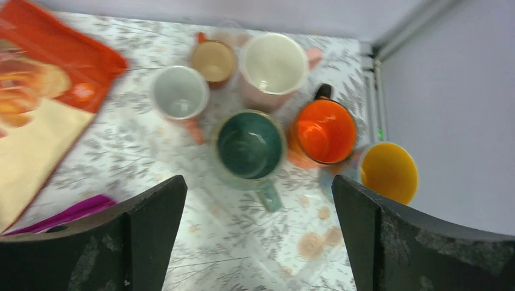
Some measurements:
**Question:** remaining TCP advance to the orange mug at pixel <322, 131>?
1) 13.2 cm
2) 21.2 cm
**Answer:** 2

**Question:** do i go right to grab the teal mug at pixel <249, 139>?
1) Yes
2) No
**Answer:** 2

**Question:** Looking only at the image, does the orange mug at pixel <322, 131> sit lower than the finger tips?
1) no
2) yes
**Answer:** 1

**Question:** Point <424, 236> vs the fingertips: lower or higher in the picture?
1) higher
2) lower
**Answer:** 2

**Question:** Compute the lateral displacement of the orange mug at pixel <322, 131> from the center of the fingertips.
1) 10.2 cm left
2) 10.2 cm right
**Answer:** 2

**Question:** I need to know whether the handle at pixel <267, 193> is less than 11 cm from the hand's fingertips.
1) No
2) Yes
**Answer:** 1

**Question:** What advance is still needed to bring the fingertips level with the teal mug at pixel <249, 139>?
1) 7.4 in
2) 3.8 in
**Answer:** 1

